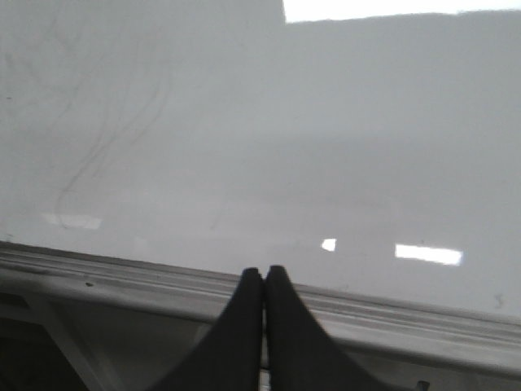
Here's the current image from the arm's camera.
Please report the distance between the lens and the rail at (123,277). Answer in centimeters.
about 17.0 centimetres

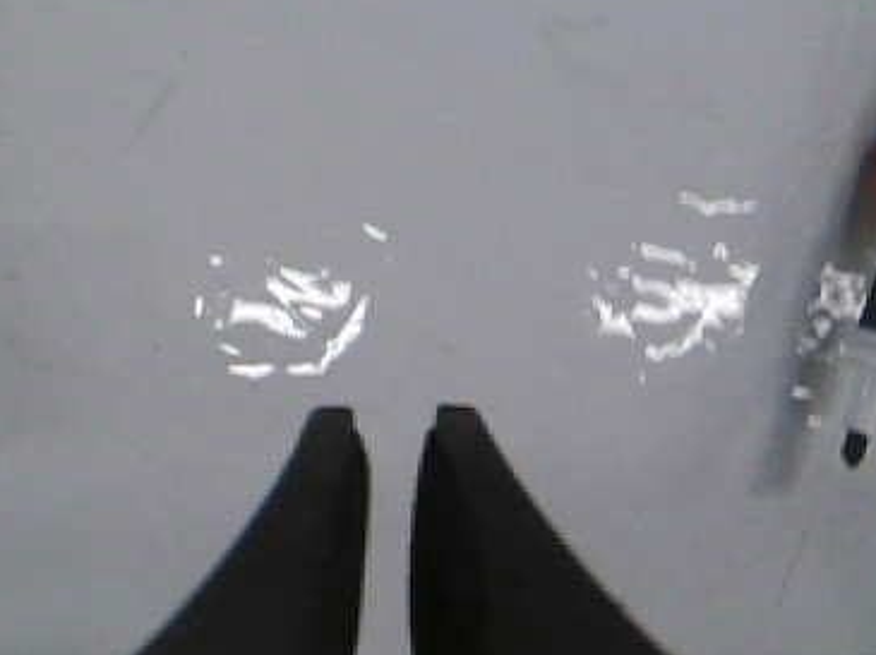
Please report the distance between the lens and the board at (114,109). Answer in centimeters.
about 22.4 centimetres

